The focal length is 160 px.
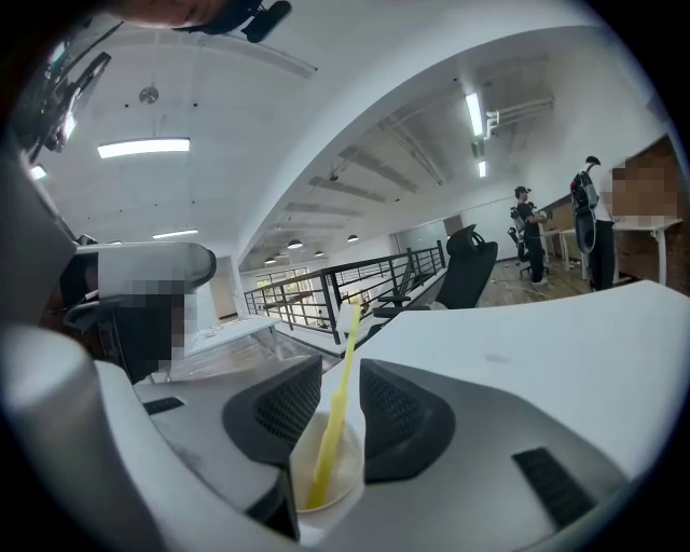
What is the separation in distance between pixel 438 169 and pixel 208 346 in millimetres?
5611

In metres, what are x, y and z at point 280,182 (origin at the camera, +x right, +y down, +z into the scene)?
(-0.832, -1.228, 1.901)

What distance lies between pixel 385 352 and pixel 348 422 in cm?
15.9

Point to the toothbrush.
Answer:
(334, 415)

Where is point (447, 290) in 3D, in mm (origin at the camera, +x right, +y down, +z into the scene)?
(611, 87, 863)

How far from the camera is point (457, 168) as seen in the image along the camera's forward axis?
3709 mm

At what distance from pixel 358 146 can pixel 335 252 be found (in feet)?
13.109

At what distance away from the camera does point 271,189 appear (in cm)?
214.5

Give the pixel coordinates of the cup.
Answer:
(341,479)

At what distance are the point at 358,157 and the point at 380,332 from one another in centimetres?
392.4

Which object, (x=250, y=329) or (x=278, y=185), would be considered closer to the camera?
(x=250, y=329)

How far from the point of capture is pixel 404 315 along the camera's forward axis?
1.469ft

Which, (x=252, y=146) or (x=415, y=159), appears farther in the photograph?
(x=415, y=159)

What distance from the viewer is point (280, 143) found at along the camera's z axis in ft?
5.870

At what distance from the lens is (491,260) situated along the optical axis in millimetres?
554

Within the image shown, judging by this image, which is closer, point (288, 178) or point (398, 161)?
point (288, 178)

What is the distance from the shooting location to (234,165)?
7.623ft

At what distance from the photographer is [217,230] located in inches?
161.85

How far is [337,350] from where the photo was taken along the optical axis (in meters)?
1.519
